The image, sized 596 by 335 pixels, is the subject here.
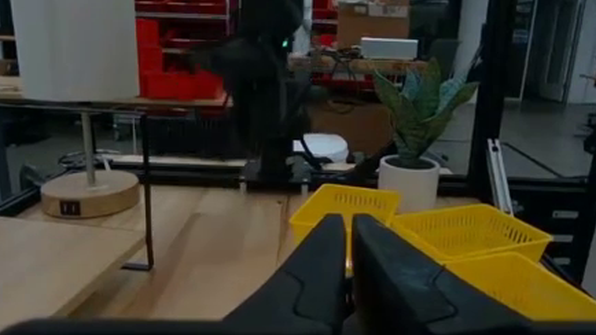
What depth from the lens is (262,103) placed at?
53.9cm

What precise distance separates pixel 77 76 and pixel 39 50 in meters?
0.055

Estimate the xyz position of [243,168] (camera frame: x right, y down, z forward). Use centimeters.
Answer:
(-10.1, 0.1, 84.1)

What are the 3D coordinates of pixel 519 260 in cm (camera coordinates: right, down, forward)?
(22.7, 9.5, 44.7)

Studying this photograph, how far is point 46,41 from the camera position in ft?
1.904

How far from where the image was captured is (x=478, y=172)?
78.3 cm

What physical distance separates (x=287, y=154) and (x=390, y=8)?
201.6 cm

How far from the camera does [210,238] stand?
0.606 meters

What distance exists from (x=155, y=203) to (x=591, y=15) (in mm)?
5718

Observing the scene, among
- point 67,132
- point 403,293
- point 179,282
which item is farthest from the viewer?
point 67,132

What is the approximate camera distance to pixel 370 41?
2.333 m

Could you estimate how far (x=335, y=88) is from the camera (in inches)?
103.38

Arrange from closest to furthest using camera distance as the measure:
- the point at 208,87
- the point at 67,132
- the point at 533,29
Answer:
the point at 208,87 → the point at 67,132 → the point at 533,29

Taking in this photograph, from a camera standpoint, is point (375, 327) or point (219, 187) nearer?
point (375, 327)

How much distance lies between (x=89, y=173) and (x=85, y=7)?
0.253 metres

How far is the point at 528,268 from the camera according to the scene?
0.439 m

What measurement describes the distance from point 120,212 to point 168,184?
0.474 ft

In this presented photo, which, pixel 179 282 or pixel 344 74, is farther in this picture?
pixel 344 74

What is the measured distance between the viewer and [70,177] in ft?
2.377

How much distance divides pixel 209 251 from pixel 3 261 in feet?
0.715

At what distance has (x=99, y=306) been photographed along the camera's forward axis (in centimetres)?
45.2

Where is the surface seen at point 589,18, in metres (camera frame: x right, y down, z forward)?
(3.305, -1.688, 4.853)

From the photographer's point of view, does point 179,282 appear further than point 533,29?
No
